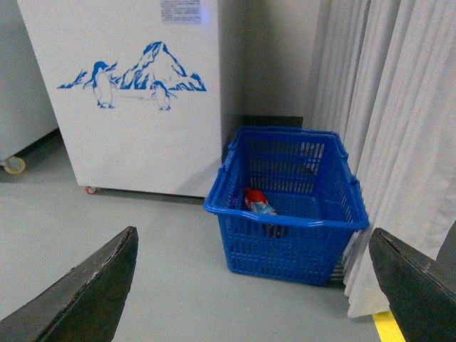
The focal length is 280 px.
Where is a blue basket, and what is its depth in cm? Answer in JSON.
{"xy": [288, 239], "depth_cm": 63.3}
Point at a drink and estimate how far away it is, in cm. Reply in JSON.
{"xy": [258, 203], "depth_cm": 88.1}
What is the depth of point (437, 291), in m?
0.072
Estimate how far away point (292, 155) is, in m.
0.934
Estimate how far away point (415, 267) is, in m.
0.078
